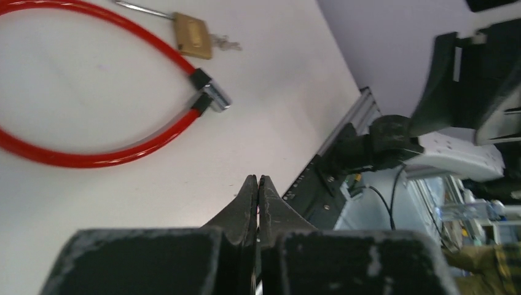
Taking the yellow plaid shirt at (507, 254) as the fixed target, in which direction, right or left, must the rectangular brass padlock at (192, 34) travel within the frame? -> right
Does the rectangular brass padlock measure under 80 millimeters across? Return a boolean. -> true
On the screen, to get to the yellow plaid shirt at (507, 254), which vertical direction does the rectangular brass padlock need to take? -> down
From the camera's point of view, does the yellow plaid shirt at (507, 254) need to move closer or farther to get to the rectangular brass padlock? -> closer
